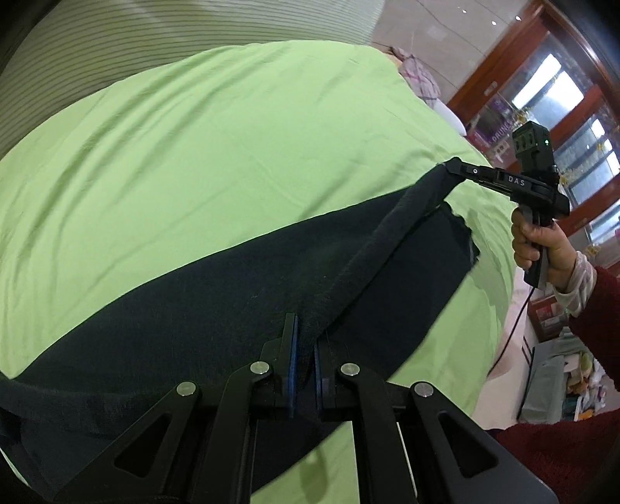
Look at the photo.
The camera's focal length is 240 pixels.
what depth is pixel (419, 362) at
Reply in plain English.
Answer: Approximately 20.8 centimetres.
what depth is pixel (224, 451) at
Reply in plain English.
Answer: Approximately 4.3 centimetres.
what depth is pixel (108, 290) at
Reply in plain English.
Answer: Approximately 16.6 centimetres.
what depth is pixel (423, 84) at
Reply in plain English.
Answer: Approximately 101.6 centimetres.
what depth is pixel (334, 74) at
Reply in plain English.
Answer: Approximately 36.8 centimetres.
what depth is pixel (410, 361) at
Reply in plain English.
Answer: Approximately 20.5 centimetres.
What's the distance to pixel (285, 128) from the camera position? Reply in plain English.
Answer: Close to 28.0 centimetres.
